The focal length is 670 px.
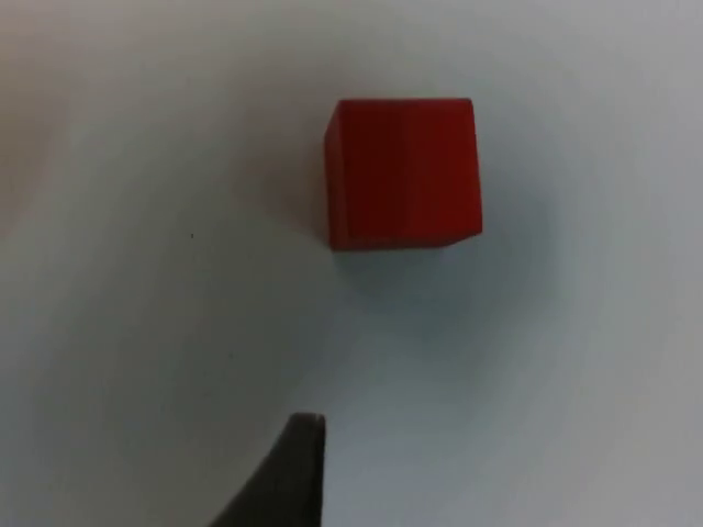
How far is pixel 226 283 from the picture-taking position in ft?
0.882

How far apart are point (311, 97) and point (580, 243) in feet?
0.433

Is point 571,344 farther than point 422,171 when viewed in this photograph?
Yes

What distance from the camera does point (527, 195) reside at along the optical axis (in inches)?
11.48

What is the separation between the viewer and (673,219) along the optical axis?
301mm

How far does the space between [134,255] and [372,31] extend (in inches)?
5.42

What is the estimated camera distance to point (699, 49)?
0.311 metres

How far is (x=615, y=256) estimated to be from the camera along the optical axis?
0.295 m

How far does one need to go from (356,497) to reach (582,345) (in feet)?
0.379

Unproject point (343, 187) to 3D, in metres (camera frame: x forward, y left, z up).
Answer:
(0.232, 0.002, 0.033)

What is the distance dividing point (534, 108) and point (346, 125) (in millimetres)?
107

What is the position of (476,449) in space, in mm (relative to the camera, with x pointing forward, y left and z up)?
(278, -52, -69)

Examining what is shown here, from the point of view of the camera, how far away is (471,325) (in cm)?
28.2

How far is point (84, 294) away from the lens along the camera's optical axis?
260 mm

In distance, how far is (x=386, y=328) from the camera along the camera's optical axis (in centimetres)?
27.7

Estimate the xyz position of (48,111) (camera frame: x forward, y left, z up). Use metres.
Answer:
(0.265, 0.118, 0.067)

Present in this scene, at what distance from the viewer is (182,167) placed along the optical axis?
271mm

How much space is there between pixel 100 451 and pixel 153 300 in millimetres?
60

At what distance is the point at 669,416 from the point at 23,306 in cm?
26.8

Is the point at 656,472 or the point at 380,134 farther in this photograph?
the point at 656,472

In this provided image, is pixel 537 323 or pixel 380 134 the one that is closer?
pixel 380 134
